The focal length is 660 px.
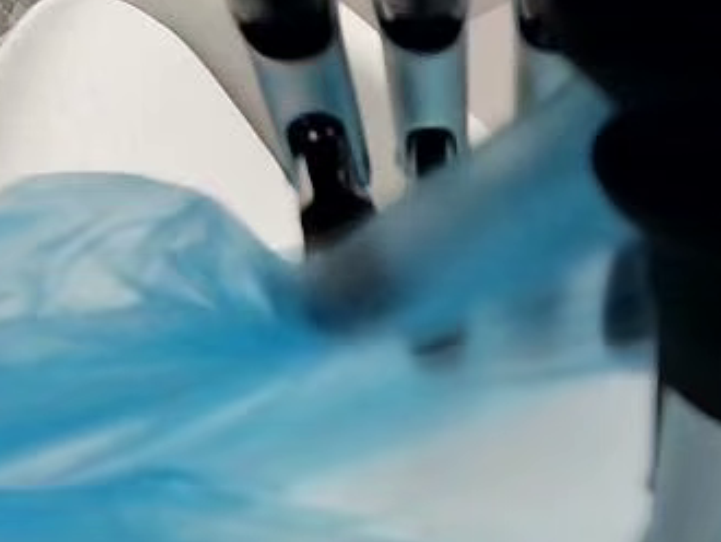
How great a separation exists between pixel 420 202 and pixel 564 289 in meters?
0.04

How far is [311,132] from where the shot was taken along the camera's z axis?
15.4 cm

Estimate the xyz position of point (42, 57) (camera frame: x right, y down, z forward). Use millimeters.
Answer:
(-235, -159, 573)

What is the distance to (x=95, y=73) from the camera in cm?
61.0

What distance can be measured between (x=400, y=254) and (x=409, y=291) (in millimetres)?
10

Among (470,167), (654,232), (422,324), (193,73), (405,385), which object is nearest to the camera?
(654,232)

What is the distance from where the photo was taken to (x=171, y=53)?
0.75 m

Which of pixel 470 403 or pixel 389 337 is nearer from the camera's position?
pixel 389 337

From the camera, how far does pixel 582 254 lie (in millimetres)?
124

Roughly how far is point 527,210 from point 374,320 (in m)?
0.05

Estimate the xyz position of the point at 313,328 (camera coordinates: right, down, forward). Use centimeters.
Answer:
(-1.1, 1.4, 16.4)

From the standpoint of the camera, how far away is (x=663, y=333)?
0.201 feet

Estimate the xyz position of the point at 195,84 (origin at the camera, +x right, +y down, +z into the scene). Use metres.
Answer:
(-0.166, -0.194, 0.762)

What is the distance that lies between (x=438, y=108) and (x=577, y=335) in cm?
6.6

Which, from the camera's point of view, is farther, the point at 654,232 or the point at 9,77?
the point at 9,77

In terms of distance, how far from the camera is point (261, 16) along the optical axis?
13.0 centimetres

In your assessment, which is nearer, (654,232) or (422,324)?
(654,232)

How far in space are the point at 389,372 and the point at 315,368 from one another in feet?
0.08

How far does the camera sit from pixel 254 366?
23.3cm

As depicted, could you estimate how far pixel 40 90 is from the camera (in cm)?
54.8

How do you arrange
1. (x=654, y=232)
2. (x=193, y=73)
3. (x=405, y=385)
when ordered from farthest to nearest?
1. (x=193, y=73)
2. (x=405, y=385)
3. (x=654, y=232)

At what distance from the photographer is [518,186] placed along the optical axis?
109mm

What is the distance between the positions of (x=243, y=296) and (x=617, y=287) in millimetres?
131
